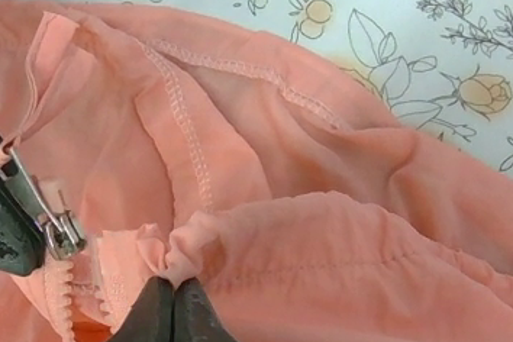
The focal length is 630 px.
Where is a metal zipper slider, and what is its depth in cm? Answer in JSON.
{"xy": [61, 229], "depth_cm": 16.4}
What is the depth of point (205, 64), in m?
0.256
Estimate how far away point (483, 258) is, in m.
0.220
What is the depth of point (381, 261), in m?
0.179
